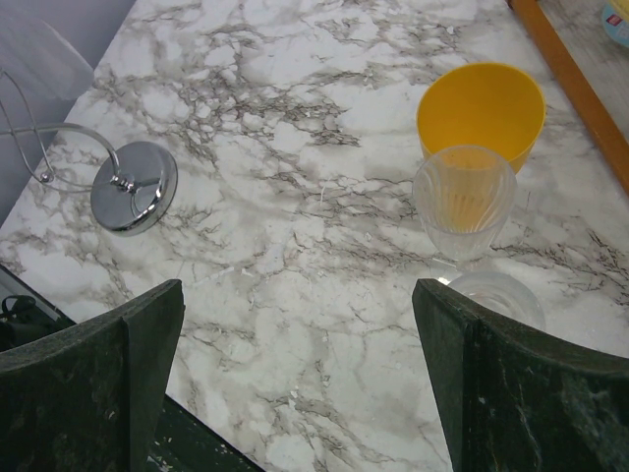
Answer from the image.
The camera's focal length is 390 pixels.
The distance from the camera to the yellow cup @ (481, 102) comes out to twenty-nine centimetres.
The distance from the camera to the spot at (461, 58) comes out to forty-six centimetres.
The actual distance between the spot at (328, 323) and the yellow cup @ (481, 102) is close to twenty-six centimetres.
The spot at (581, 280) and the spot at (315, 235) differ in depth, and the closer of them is the spot at (581, 280).
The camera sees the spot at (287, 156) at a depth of fifty centimetres.
